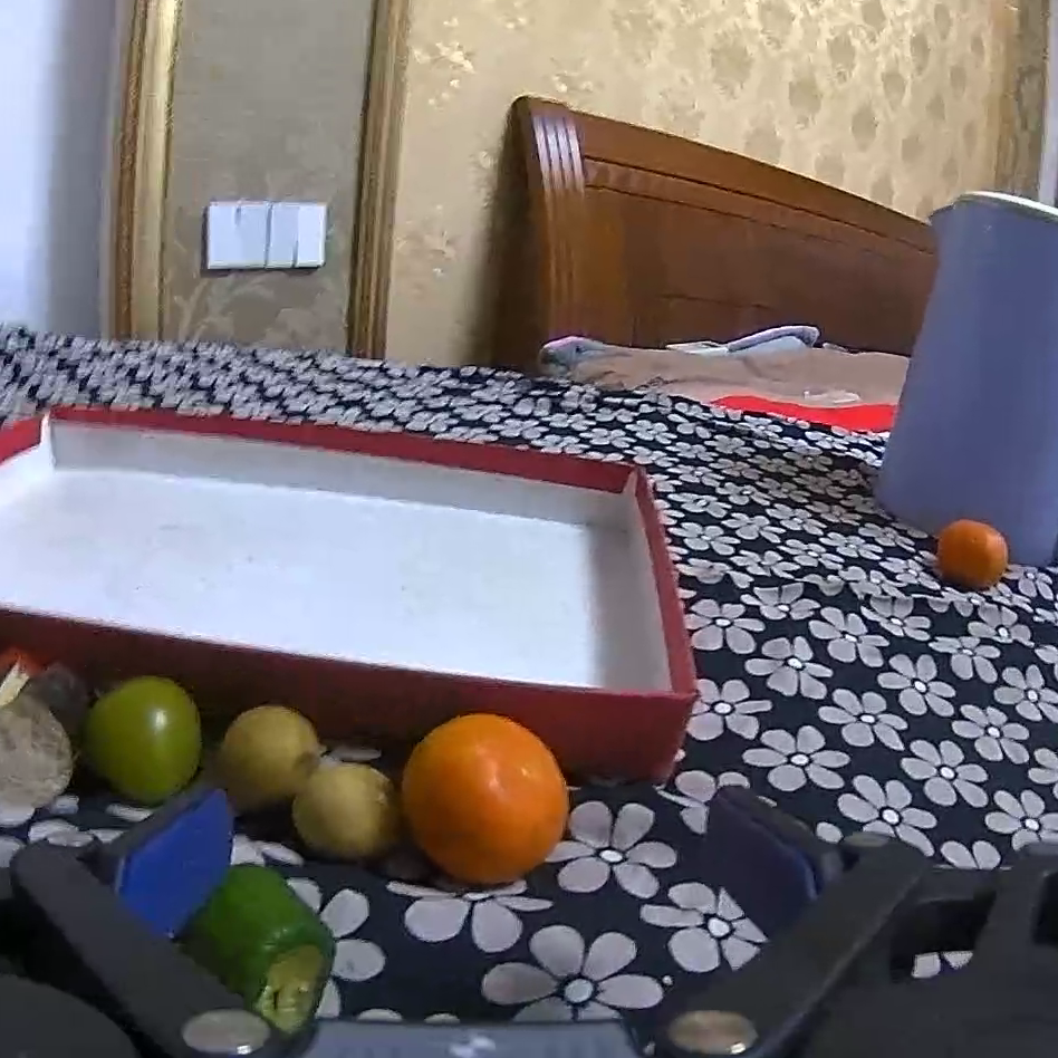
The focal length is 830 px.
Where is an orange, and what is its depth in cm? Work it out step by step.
Position in the image: (486, 799)
Edges: (425, 738), (544, 857)
Size in pixels = sqrt((544 - 425)^2 + (857 - 738)^2) = 168 px
Physical size ≈ 4.2 cm
Depth = focal length * physical size / size in pixels = 830 * 4.2 / 168 = 20.8 cm
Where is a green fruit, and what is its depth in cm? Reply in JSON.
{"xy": [145, 739], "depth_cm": 21.1}
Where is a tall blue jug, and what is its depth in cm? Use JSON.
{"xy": [1000, 406], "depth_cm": 43.6}
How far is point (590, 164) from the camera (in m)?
1.265
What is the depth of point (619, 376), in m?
1.159
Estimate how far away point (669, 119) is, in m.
1.393
